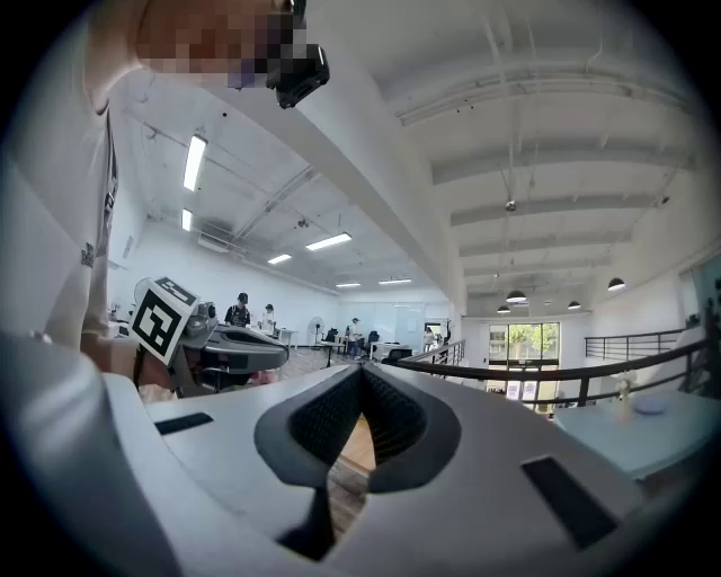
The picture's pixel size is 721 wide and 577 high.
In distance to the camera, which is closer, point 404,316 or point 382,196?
point 382,196

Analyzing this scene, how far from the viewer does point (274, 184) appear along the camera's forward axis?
9.254 feet

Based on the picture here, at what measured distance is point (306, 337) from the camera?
7451 mm

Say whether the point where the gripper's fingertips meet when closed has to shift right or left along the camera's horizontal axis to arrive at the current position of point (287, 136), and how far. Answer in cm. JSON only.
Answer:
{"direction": "left", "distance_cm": 40.6}

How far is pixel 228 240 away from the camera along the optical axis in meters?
4.831

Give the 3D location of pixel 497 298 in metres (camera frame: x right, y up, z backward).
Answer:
(5.791, -0.577, -6.154)

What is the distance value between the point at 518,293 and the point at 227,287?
914.6cm

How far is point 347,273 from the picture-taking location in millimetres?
7715

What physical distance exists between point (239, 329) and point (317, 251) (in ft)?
21.158

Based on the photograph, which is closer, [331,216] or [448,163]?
[448,163]

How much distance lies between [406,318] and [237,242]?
686.1 centimetres

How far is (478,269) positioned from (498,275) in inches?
54.87

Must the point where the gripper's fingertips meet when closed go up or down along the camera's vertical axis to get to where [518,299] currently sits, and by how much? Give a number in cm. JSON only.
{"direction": "down", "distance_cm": 32.1}

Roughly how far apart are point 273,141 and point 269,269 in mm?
5192

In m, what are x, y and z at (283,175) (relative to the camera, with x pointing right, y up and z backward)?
(-1.414, 1.972, -2.602)

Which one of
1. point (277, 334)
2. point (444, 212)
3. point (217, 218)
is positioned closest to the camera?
point (444, 212)

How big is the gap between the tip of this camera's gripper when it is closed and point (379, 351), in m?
6.503

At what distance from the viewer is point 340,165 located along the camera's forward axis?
36.11 inches

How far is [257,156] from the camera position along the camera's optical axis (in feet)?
7.095

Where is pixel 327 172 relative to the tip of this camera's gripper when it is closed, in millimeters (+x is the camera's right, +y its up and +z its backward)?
(-219, 783, -880)

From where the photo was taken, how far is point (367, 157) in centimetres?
104.1

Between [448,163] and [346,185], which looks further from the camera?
[448,163]

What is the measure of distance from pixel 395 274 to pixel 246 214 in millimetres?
5700

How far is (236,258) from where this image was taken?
17.415ft

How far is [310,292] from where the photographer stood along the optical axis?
304.91 inches

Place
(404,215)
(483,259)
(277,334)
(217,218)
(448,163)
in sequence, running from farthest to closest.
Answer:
(277,334)
(483,259)
(217,218)
(448,163)
(404,215)

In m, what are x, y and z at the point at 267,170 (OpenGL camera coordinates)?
(-1.689, 2.042, -2.488)
